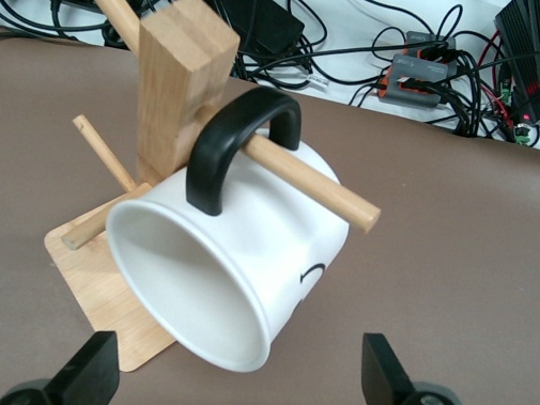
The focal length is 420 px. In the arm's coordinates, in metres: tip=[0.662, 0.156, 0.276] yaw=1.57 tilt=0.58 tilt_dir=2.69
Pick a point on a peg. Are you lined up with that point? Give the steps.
Peg: at (306, 178)
Going straight down, the gripper lands at: (217, 363)
Offset right in the image ≈ 0.012 m
Offset up in the image ≈ 0.055 m
Image right, in the arm's axes = (cos(yaw), sin(yaw)) = (cos(1.57), sin(1.57)) = (0.001, 1.000)
Image up, in the arm's axes = (-sin(yaw), cos(yaw)) = (-1.000, 0.001)
Move = offset right * image right + offset up * image up = 0.012 * (0.001, 1.000) + 0.055 * (-1.000, 0.001) = (-0.055, 0.012) m
New position = tip + move = (0.662, 0.156) + (-0.055, 0.012) = (0.607, 0.168) m
Distance to move = sqrt((-0.055)^2 + 0.012^2) = 0.056 m
Lined up (within 0.02 m)? 0.056 >= 0.02, so no
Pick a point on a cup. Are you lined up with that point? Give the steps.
Cup: at (231, 259)
Going straight down, the gripper lands at: (217, 363)
Offset right in the image ≈ -0.008 m (measured in the arm's xy plane; from this camera angle, the point appears right of the landing spot)
Offset up in the image ≈ 0.033 m
Image right, in the arm's axes = (cos(yaw), sin(yaw)) = (cos(1.57), sin(1.57)) = (0.001, 1.000)
Image up, in the arm's axes = (-sin(yaw), cos(yaw)) = (-1.000, 0.001)
Move = offset right * image right + offset up * image up = -0.008 * (0.001, 1.000) + 0.033 * (-1.000, 0.001) = (-0.033, -0.008) m
New position = tip + move = (0.662, 0.156) + (-0.033, -0.008) = (0.629, 0.148) m
Distance to move = sqrt((-0.033)^2 + (-0.008)^2) = 0.034 m
Lined up (within 0.02 m)? 0.034 >= 0.02, so no
